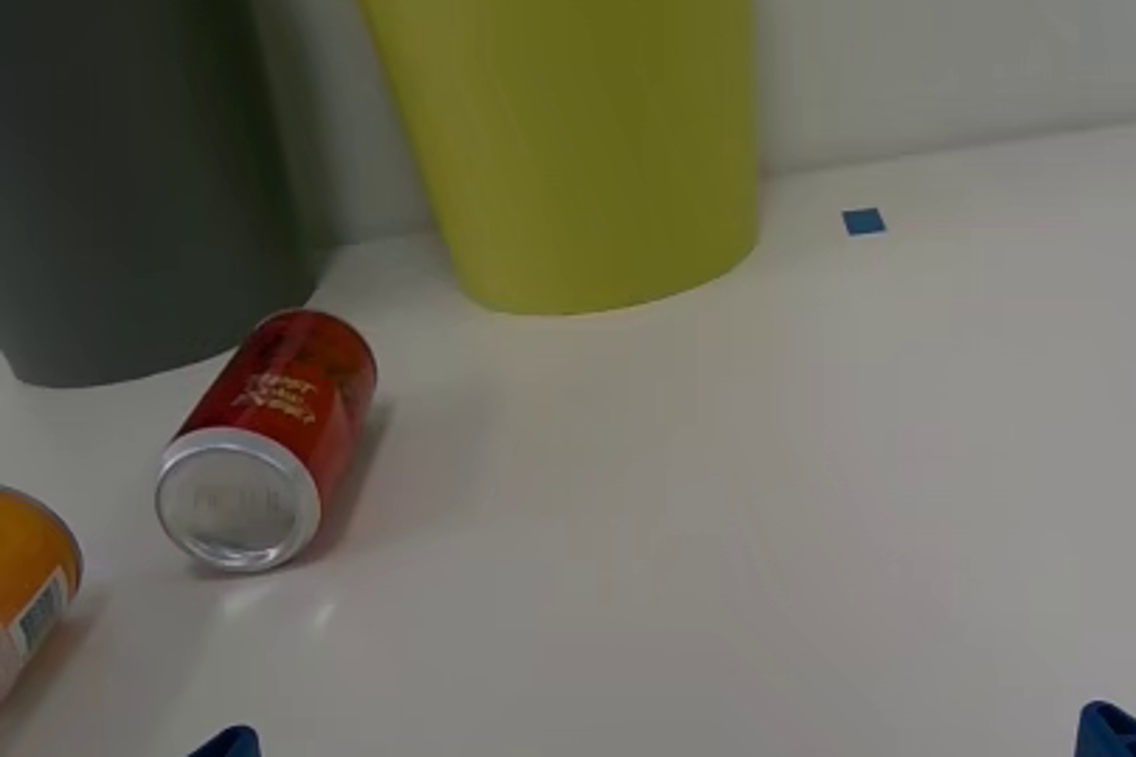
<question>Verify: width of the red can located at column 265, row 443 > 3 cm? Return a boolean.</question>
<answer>True</answer>
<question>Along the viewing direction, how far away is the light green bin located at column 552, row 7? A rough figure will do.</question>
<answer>44 cm</answer>
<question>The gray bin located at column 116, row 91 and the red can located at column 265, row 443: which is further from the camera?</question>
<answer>The gray bin</answer>
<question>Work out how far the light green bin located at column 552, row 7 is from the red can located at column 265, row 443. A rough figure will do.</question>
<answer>22 cm</answer>
